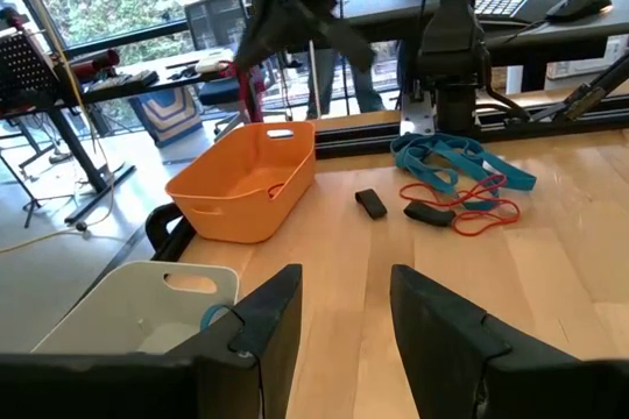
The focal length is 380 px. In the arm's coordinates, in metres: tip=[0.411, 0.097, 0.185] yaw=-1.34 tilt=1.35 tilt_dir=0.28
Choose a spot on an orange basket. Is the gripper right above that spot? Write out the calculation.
Orange basket: pixel (225, 199)
Spot straight below the gripper: below the image
Error right in the image ~ -0.140 m
Error up in the image ~ 0.282 m
Image right, in the arm's axes = (cos(yaw), sin(yaw)) = (cos(-1.34), sin(-1.34)) = (0.229, -0.973)
Image up, in the arm's axes = (-sin(yaw), cos(yaw)) = (0.973, 0.229)
Move = error right * image right + error up * image up = -0.140 * (0.229, -0.973) + 0.282 * (0.973, 0.229) = (0.242, 0.201) m
New position = tip + move = (0.411, 0.097) + (0.242, 0.201) = (0.653, 0.298) m
Length of the move = sqrt(0.242**2 + 0.201**2) = 0.315 m
Lined up (within 0.02 m)? 0.315 >= 0.02, so no
